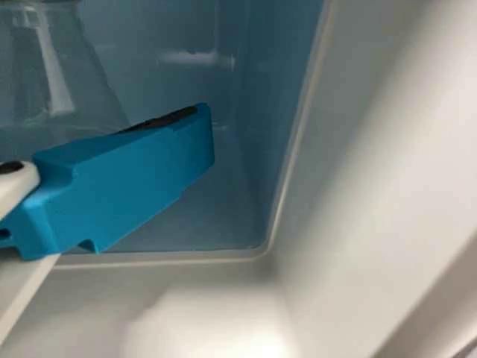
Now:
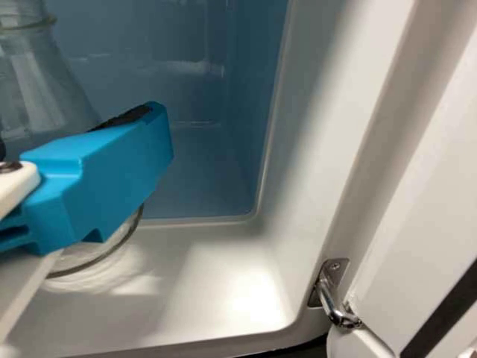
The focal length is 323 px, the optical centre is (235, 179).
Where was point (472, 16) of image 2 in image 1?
out of view
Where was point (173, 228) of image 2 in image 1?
[161, 263]
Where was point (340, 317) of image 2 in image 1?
out of view
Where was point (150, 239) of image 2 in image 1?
[131, 279]
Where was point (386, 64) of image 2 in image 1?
out of view
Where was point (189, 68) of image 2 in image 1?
[193, 59]
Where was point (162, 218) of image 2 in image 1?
[148, 249]
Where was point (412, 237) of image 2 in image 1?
out of view
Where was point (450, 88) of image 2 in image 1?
out of view
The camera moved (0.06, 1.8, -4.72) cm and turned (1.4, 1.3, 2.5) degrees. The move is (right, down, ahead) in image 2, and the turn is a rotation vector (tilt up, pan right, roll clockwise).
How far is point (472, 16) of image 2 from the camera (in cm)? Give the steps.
Same point in image 1: out of view, so can't triangulate
Depth by eye ≈ 8.0 cm
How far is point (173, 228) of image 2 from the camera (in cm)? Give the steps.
Same point in image 1: (161, 263)
Lens distortion: small
Corrected for the turn = (161, 263) rotated by (-1.4, -1.3, -2.5) degrees = (157, 275)
Disparity in y = 275 − 228 = 47 px
Pixels from centre = 275 − 179 = 96 px
Depth = (focal length × move down − pixels from centre × move ahead) ÷ disparity = (323 × 1.8 − 96 × (-4.72)) ÷ 47 = (581.4 − (-453.12)) ÷ 47 = 1034.52 ÷ 47 = 22.0 cm
